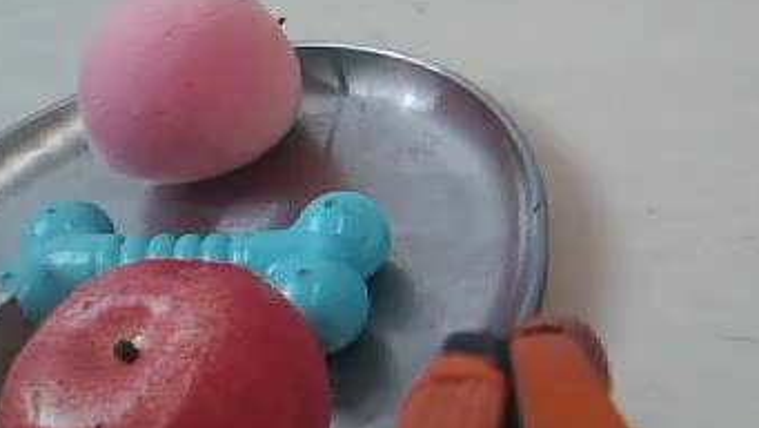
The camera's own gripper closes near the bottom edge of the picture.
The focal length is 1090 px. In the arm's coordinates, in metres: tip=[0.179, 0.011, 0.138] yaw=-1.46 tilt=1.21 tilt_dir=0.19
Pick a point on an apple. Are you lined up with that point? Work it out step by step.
Apple: pixel (165, 415)
Spot straight below the gripper: below the image
Gap right in the image ~ -0.094 m
Gap up in the image ~ 0.070 m
Image right, in the arm's axes = (cos(yaw), sin(yaw)) = (cos(-1.46), sin(-1.46)) = (0.111, -0.994)
Image up, in the arm's axes = (-sin(yaw), cos(yaw)) = (0.994, 0.111)
Move = gap right * image right + gap up * image up = -0.094 * (0.111, -0.994) + 0.070 * (0.994, 0.111) = (0.059, 0.101) m
New position = tip + move = (0.179, 0.011) + (0.059, 0.101) = (0.238, 0.112) m
Distance to move = sqrt(0.059**2 + 0.101**2) = 0.117 m
Lined up (within 0.02 m)? 0.117 >= 0.02, so no
